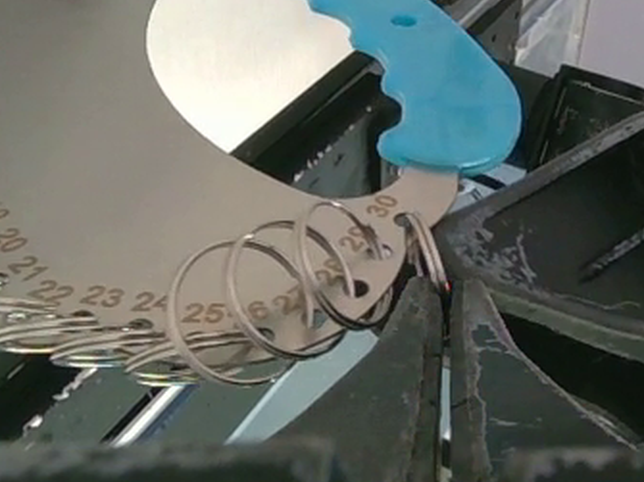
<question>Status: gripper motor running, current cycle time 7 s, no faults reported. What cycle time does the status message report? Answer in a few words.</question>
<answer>7 s</answer>
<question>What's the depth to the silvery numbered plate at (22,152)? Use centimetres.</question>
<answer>20.1</answer>
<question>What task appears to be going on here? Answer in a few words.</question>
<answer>Handling a ring on a numbered plate</answer>
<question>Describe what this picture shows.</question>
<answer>A dark gripper is at a ring on the edge of a curved metal plate that has engraved numbers, a row of metal rings and a blue handle.</answer>
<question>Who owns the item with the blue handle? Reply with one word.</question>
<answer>Unknown</answer>
